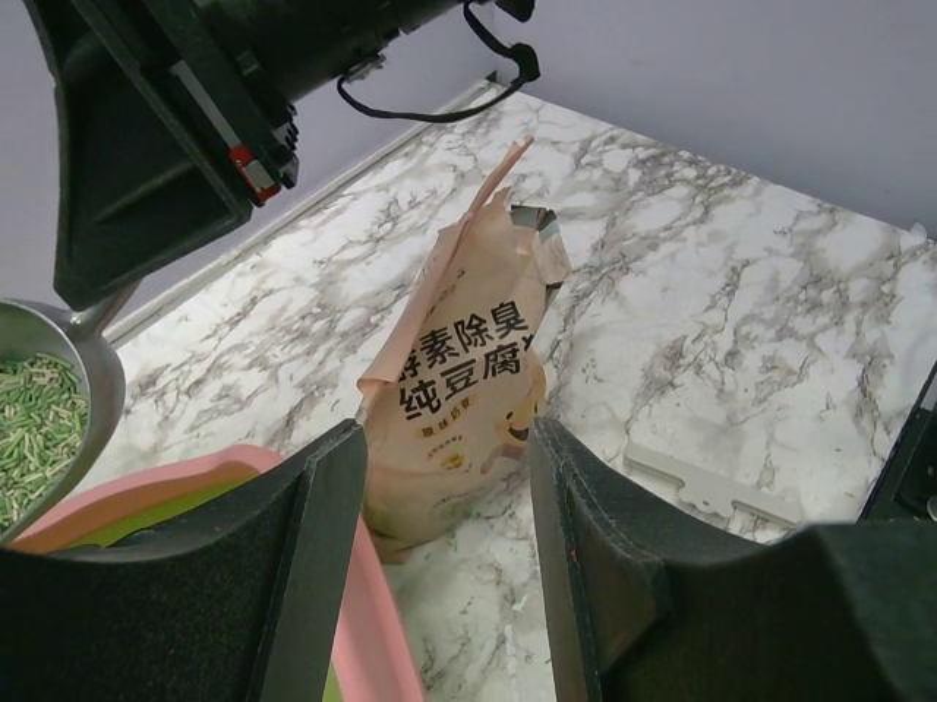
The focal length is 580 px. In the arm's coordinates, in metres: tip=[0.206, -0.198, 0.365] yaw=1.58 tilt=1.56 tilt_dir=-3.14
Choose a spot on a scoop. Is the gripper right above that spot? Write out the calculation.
Scoop: at (34, 328)
Where the gripper would land: (502, 683)
Gap right in the image: about -0.167 m
Gap up in the image: about 0.073 m
Image right, in the arm's axes = (cos(yaw), sin(yaw)) = (cos(1.58), sin(1.58)) = (-0.009, 1.000)
Image up, in the arm's axes = (-sin(yaw), cos(yaw)) = (-1.000, -0.009)
Move = gap right * image right + gap up * image up = -0.167 * (-0.009, 1.000) + 0.073 * (-1.000, -0.009) = (-0.071, -0.168) m
Goal = tip + move = (0.206, -0.198) + (-0.071, -0.168) = (0.135, -0.366) m
Distance to move = sqrt((-0.071)^2 + (-0.168)^2) = 0.182 m
Lined up (within 0.02 m)? 0.182 >= 0.02, so no
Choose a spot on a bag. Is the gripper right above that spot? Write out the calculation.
Bag: at (454, 388)
Where the gripper would land: (502, 683)
Gap right in the image: about -0.019 m
Gap up in the image: about 0.149 m
Image right, in the arm's axes = (cos(yaw), sin(yaw)) = (cos(1.58), sin(1.58)) = (-0.009, 1.000)
Image up, in the arm's axes = (-sin(yaw), cos(yaw)) = (-1.000, -0.009)
Move = gap right * image right + gap up * image up = -0.019 * (-0.009, 1.000) + 0.149 * (-1.000, -0.009) = (-0.149, -0.020) m
Goal = tip + move = (0.206, -0.198) + (-0.149, -0.020) = (0.057, -0.218) m
Distance to move = sqrt((-0.149)^2 + (-0.020)^2) = 0.150 m
Lined up (within 0.02 m)? 0.150 >= 0.02, so no
